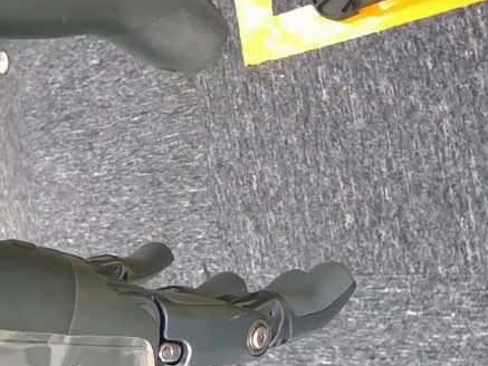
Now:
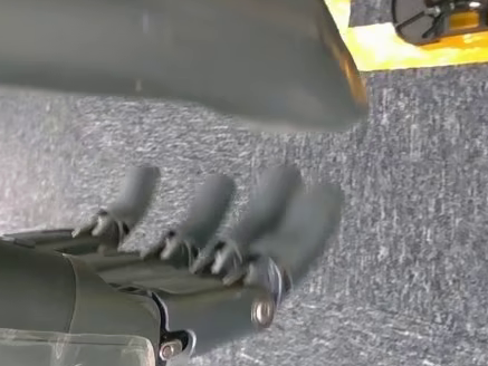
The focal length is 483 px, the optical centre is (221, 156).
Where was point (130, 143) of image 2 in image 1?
[84, 170]
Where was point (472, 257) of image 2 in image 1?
[430, 204]
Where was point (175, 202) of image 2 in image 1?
[142, 218]
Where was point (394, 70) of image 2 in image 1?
[324, 48]
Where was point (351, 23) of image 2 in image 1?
[275, 12]
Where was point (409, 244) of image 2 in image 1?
[371, 206]
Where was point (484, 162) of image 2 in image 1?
[421, 115]
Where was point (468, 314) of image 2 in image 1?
[437, 258]
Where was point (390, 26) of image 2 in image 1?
[311, 7]
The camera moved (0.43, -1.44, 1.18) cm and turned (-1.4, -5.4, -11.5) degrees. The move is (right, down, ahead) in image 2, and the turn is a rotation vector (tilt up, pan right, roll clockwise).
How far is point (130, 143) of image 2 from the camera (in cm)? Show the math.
Match in image 1: (84, 170)
Lens distortion: small
With the camera's turn undone = (84, 170) rotated by (1.4, 5.4, 11.5) degrees = (133, 136)
Shift in y = 136 - 143 = -7 px, too small to triangulate
Depth by eye ≈ 88.5 cm
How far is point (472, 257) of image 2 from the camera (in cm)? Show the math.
Match in image 1: (430, 204)
Lens distortion: small
With the camera's turn undone = (430, 204) rotated by (1.4, 5.4, 11.5) degrees = (472, 241)
Shift in y = 241 - 257 = -16 px
Pixels from centre = 241 - 156 = 85 px
Depth = (focal length * move down - pixels from centre * move ahead) / shift = (483 * (-1.44) - 85 * 1.18) / (-16) = (-695.52 - 100.3) / (-16) = -795.82 / (-16) = 49.7 cm
